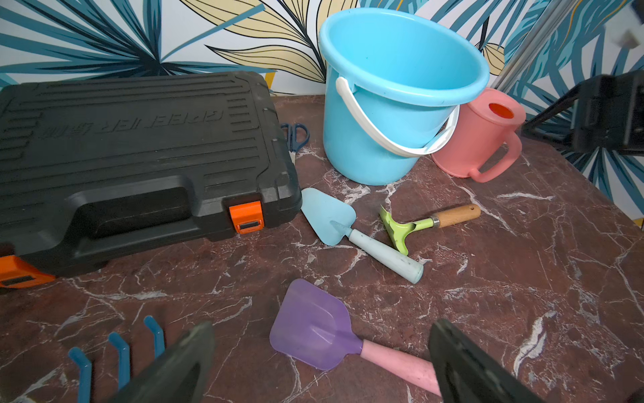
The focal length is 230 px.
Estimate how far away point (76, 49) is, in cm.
38.8
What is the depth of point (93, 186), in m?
0.244
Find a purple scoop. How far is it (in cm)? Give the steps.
Pixel: (312, 333)
Edges: (279, 310), (361, 346)
Size in the image = √((361 − 279)² + (346 − 310)²) = 90 px
True size ≈ 10.0 cm
Depth = focal length × true size / size in the image = 230 × 10.0 / 90 = 25.6 cm
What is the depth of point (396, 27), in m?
0.353
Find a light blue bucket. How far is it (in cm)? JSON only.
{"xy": [406, 70], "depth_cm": 38.5}
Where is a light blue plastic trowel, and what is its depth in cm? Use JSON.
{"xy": [329, 214], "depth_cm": 34.9}
